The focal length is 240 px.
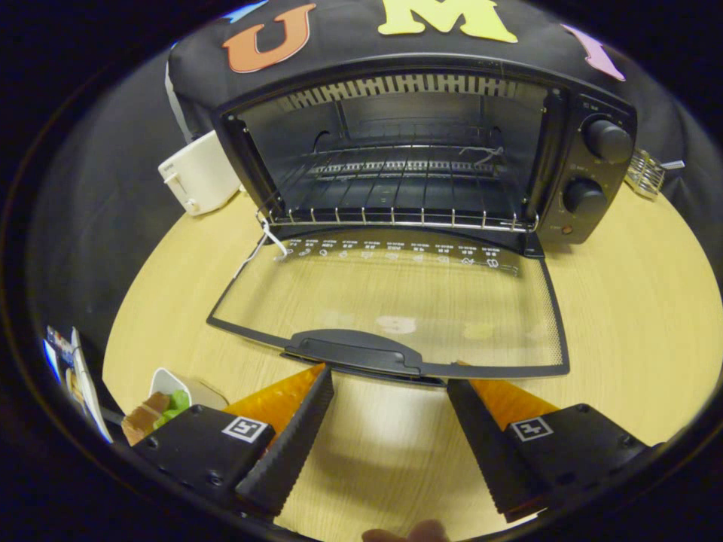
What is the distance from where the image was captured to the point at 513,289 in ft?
0.55

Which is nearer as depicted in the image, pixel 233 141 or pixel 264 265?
pixel 233 141

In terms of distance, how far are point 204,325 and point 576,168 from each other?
38.0 cm

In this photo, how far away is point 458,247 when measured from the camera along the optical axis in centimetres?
21.2

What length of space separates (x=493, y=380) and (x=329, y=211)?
0.20 m

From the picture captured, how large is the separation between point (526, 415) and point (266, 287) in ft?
0.79

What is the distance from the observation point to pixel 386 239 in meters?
0.24

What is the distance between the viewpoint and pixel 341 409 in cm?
14.1

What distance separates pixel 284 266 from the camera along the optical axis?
9.73 inches

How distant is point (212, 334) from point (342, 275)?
16.0 cm

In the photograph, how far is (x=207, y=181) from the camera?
0.33m

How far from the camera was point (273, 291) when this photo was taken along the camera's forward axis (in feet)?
0.74

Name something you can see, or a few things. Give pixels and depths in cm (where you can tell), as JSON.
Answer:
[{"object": "food", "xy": [157, 412]}, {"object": "tabletop", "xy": [642, 300]}, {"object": "toaster oven", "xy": [424, 158]}, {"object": "white toaster", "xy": [199, 181], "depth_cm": 32.3}]

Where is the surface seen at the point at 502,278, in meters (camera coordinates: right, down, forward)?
(0.117, 0.007, 0.178)

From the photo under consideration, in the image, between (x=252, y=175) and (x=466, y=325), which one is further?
(x=252, y=175)

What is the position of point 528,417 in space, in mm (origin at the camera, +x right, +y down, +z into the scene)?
(67, 71, 64)

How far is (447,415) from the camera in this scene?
0.12 m

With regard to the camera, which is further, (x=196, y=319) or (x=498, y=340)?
(x=196, y=319)
